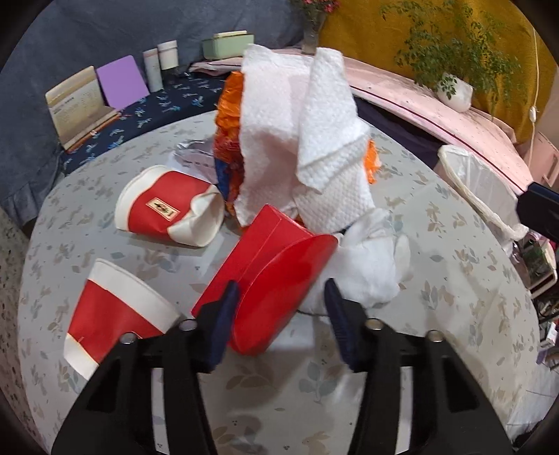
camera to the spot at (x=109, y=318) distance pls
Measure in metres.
0.097 m.
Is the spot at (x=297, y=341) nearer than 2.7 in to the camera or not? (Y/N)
N.
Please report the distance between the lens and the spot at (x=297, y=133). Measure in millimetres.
100 mm.
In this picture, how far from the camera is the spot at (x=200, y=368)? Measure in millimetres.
61 mm.
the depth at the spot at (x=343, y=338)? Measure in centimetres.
7.6 cm.
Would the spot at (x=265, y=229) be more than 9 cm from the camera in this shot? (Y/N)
Y.
